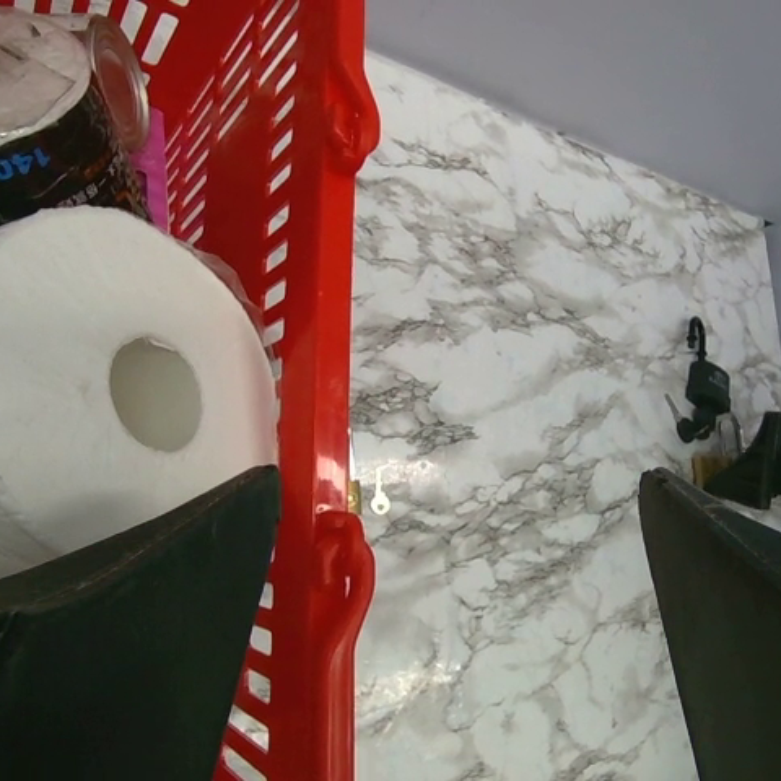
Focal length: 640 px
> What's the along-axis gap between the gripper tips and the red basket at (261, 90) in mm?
204
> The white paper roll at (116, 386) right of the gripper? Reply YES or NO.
NO
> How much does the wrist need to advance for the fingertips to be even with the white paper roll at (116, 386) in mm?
33
